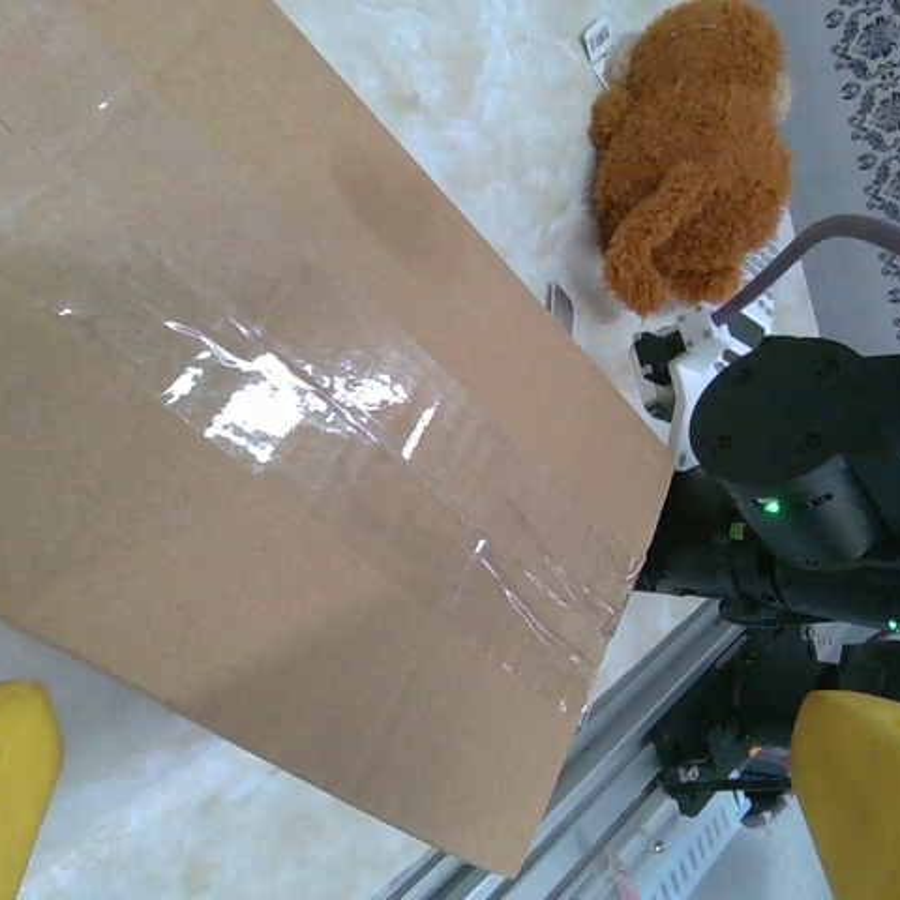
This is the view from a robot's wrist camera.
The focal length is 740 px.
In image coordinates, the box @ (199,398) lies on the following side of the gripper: left.
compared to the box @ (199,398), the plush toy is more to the right in this shot.
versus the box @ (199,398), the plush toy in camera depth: farther
